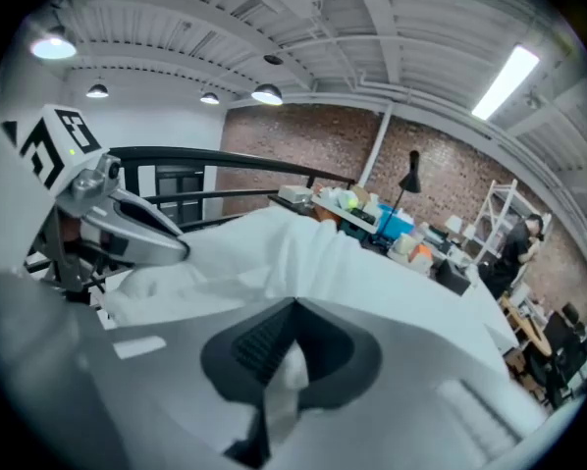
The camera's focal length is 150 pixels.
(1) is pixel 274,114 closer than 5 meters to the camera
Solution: yes
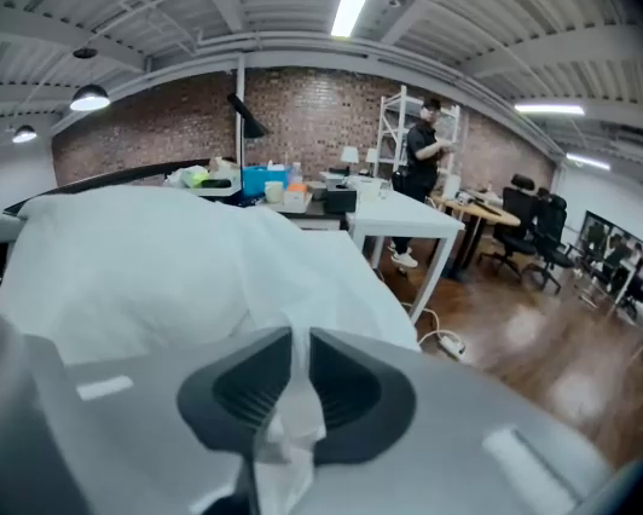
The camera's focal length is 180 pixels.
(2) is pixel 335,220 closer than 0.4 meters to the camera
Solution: no
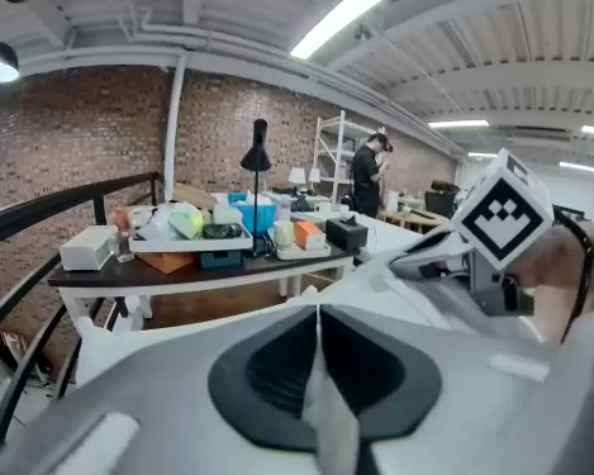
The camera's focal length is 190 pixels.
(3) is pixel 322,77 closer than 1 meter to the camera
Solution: no
